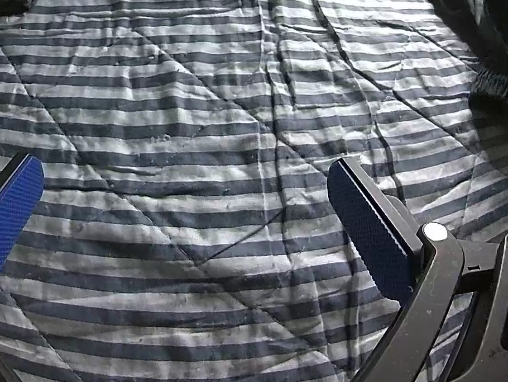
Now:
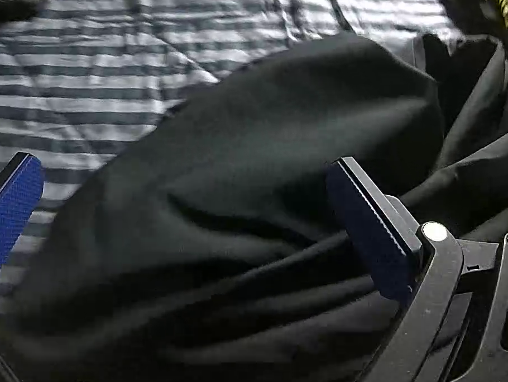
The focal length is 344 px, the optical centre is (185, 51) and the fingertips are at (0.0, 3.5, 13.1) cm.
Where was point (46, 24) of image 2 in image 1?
[34, 18]
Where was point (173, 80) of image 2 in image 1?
[145, 69]
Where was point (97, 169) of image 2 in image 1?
[67, 149]
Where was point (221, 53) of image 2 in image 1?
[194, 46]
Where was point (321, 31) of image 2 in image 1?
[297, 26]
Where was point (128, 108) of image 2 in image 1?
[99, 95]
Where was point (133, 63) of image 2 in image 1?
[109, 54]
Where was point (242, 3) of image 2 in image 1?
out of view
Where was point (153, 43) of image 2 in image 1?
[130, 36]
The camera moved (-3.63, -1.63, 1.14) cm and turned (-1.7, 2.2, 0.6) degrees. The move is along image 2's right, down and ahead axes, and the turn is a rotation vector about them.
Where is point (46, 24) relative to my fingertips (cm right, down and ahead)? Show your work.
Match in image 1: (34, 18)
Lens distortion: too large to triangulate
Depth by eye ≈ 32.6 cm
Right of the camera ≈ -14.0 cm
Down from the camera ≈ -2.8 cm
Offset = (right, down, depth) - fingertips = (-14.0, -2.8, 32.6) - (0.0, 3.5, 13.1) = (-14.0, -6.3, 19.5) cm
Would the fingertips close on that exact spot? no
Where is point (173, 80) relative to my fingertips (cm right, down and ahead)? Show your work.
Match in image 1: (145, 69)
Lens distortion: small
With the camera's turn undone = (145, 69) rotated by (1.7, -2.2, -0.6) degrees = (132, 59)
Shift in x = 132 - 173 = -41 px
Pixels from centre = 132 - 185 = -53 px
Depth = (focal length * move right - pixels from centre * move ahead) / shift = (344 * (-3.63) - (-53) * 1.14) / (-41) = (-1248.72 - (-60.42)) / (-41) = -1188.3 / (-41) = 29.0 cm
Right of the camera = (x - centre x) * depth / focal length = (173 - 185) * 29.0 / 344 = -1.0 cm
Down from the camera = (y - centre y) * depth / focal length = (80 - 51) * 29.0 / 344 = 2.4 cm
Offset = (right, down, depth) - fingertips = (-1.0, 2.4, 29.0) - (0.0, 3.5, 13.1) = (-1.0, -1.1, 15.9) cm
Would the fingertips close on that exact spot? no
